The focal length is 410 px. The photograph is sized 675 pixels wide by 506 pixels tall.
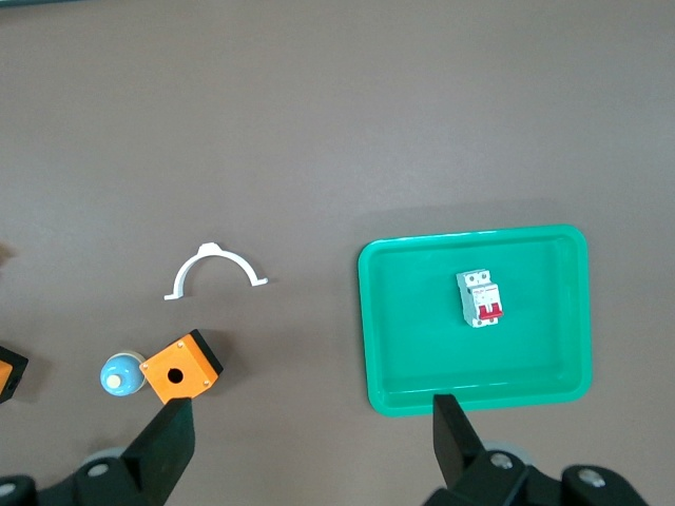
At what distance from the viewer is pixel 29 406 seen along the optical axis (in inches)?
24.49

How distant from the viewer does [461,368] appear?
62.4cm

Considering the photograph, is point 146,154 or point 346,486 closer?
point 146,154

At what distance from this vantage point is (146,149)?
59.7cm

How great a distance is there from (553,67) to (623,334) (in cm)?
41.7

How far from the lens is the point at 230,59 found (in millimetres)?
588

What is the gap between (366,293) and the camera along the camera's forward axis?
58.8cm

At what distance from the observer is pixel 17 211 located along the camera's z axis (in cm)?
60.2

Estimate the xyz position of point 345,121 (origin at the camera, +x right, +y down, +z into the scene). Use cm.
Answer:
(0.8, -19.4, 59.6)

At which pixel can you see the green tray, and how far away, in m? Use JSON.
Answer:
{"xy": [400, 337], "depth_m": 0.620}

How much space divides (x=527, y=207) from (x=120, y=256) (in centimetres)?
61.3

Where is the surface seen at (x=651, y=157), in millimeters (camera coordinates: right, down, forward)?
(464, -145, 603)

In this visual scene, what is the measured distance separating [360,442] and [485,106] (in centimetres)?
54.1

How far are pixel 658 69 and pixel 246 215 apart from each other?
2.109 feet

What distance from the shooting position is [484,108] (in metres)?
0.596

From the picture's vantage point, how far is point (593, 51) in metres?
0.591
